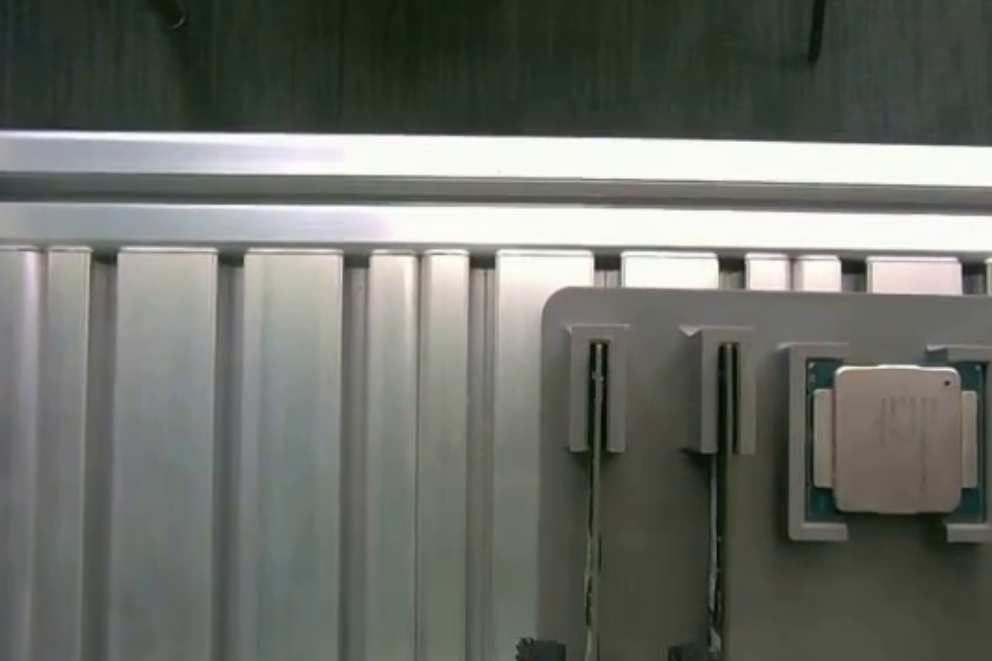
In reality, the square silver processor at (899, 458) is 4.3 centimeters wide.
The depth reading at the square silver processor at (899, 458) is 21.3 centimeters.
